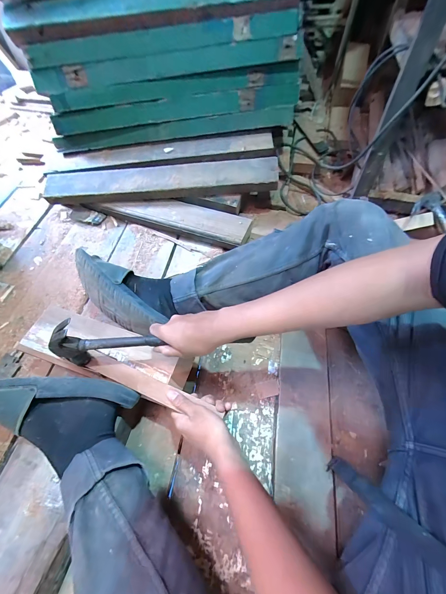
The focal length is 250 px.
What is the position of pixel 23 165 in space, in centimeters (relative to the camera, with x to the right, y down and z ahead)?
(-85.3, -56.2, 108.7)

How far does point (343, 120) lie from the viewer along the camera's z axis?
41.28 inches

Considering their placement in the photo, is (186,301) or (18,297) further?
(18,297)

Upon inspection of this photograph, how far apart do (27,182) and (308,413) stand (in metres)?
1.313

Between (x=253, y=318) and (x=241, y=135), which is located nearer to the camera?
(x=253, y=318)

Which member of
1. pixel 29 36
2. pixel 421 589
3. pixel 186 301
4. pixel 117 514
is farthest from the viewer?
pixel 29 36

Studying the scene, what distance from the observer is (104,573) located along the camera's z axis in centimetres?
28.3

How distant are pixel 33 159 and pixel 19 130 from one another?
15.37 inches

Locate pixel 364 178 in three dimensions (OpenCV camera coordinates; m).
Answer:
(0.413, -0.345, 0.741)

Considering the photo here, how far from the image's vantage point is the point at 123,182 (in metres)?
0.814

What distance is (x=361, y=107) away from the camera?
107.0 cm

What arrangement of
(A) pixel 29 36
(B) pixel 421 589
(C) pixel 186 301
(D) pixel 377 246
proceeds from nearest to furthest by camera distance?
(B) pixel 421 589 < (D) pixel 377 246 < (C) pixel 186 301 < (A) pixel 29 36

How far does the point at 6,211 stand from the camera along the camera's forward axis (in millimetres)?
956

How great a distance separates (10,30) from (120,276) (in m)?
0.824

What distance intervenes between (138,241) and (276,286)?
1.704 ft

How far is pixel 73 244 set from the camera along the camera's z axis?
0.841 metres

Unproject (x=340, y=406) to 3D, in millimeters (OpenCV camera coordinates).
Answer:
(241, 225, 521)

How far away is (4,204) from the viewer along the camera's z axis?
3.223 ft

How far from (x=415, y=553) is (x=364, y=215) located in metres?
0.446

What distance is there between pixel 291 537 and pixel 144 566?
0.177 metres

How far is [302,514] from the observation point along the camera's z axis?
1.415ft

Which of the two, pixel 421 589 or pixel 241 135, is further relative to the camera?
pixel 241 135

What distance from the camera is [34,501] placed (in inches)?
15.51
